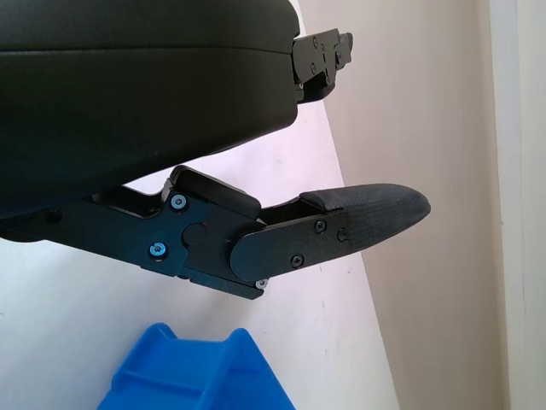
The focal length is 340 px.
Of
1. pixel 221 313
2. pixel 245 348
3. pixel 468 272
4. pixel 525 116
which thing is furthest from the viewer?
pixel 468 272

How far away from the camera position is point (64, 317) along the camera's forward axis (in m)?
0.162

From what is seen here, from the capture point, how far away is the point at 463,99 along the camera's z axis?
1.320 feet

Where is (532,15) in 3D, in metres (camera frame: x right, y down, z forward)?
(0.253, -0.180, 0.323)

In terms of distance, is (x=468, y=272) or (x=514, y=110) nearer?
(x=514, y=110)

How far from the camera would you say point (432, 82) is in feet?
1.338

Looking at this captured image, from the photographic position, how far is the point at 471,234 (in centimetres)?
47.4

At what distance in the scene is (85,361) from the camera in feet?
0.551

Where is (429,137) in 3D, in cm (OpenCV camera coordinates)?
(20.6, -8.4, 43.7)

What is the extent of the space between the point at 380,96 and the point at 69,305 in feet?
1.353

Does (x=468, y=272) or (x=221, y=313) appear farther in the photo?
(x=468, y=272)

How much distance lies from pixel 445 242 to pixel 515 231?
94 mm

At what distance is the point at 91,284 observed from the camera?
0.175 meters

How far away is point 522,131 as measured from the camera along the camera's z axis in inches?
14.46

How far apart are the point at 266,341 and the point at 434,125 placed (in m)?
0.337

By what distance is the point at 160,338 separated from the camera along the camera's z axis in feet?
0.645

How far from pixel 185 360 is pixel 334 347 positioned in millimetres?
242
